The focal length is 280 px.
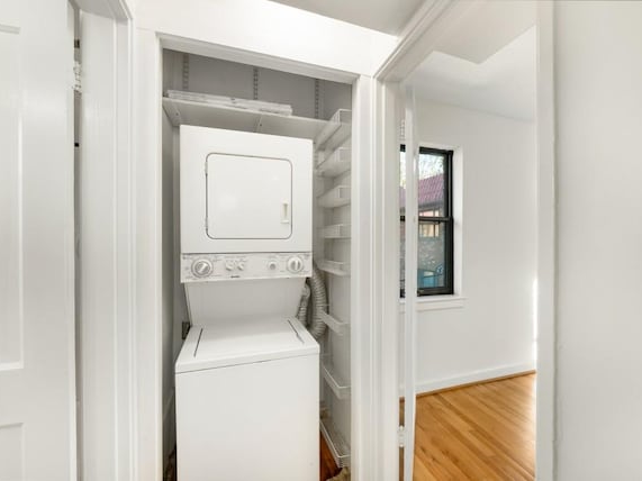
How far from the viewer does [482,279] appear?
8.51ft

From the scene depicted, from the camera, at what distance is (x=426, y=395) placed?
245 cm

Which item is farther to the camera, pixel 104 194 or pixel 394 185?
pixel 394 185

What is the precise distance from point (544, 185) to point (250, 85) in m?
1.94

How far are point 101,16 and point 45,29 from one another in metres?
0.28

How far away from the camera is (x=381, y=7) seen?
1.00 metres

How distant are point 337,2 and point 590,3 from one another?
781 mm

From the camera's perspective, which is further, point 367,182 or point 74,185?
point 367,182

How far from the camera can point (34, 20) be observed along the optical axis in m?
0.84

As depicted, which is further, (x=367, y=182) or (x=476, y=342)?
(x=476, y=342)

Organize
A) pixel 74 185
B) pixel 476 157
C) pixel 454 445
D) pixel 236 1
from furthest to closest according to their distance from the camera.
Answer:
1. pixel 476 157
2. pixel 454 445
3. pixel 236 1
4. pixel 74 185

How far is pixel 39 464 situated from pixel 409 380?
4.32ft

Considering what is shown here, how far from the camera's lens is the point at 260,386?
1291mm

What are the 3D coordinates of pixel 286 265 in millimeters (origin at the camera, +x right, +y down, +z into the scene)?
(-181, 135, 1506)

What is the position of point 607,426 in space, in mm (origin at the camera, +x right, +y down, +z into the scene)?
(505, 327, 468)

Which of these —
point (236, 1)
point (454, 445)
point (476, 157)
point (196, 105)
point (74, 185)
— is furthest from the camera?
point (476, 157)

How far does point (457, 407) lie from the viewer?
2.26 m

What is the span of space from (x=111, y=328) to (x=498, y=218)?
9.72 ft

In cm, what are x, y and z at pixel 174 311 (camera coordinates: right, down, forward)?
(-92, 45, 183)

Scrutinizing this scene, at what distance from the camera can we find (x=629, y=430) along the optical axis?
44 centimetres

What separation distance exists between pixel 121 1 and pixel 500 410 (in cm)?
329

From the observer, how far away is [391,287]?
53.5 inches

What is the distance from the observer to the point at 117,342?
43.0 inches
